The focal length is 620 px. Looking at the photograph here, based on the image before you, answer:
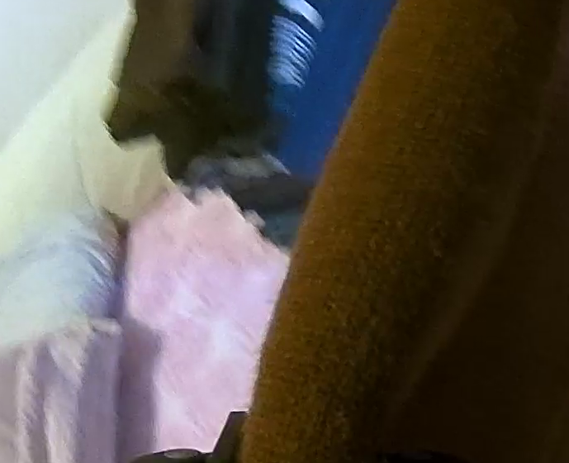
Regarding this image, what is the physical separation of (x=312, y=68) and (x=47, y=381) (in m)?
0.56

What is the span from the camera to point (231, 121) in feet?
1.95

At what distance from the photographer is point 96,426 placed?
82.6cm

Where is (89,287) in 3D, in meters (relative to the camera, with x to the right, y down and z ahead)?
(-0.351, 0.096, 1.058)

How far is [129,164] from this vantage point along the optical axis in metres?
1.08

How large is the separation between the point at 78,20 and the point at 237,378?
2.747 ft

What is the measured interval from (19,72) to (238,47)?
86.5cm

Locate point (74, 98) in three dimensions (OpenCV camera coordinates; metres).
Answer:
(-0.396, -0.256, 1.094)

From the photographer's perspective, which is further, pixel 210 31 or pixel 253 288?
pixel 253 288

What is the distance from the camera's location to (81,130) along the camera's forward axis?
1102 millimetres

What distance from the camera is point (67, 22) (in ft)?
3.81

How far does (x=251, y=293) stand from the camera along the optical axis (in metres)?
0.79

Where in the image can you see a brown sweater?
(444,214)

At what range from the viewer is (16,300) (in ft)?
3.60

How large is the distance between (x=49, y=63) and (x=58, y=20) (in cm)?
11.0

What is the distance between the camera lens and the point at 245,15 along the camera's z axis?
1.905ft
